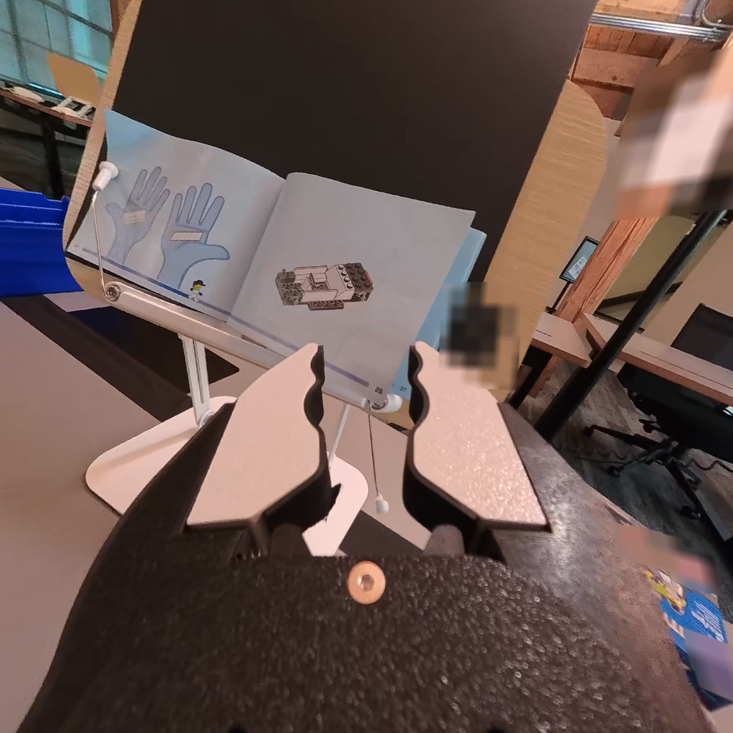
Input: camera to the point at 410,154 distance pls
Output: Approx. 187 mm.
Input: Guess how far the point at 21,300 is from the lens.
Output: Approx. 446 mm.
Input: depth from camera for the point at 637,473
Output: Approx. 1894 mm.
Input: What distance is there between the point at 402,368 and the point at 637,473?
Output: Approx. 2473 mm.
Input: Find the real distance, not the image one, between the point at 56,470 and the point at 699,233.
Output: Approx. 1453 mm.
Input: how far away is the point at 402,368 from the camera in this shot
Output: Approx. 172 mm.
Input: Depth check: which is nearer the camera, the point at 56,470 or the point at 67,92?
Output: The point at 56,470.
Input: Tell me the distance between the point at 67,92 and the point at 21,300.
Output: Approx. 3086 mm.
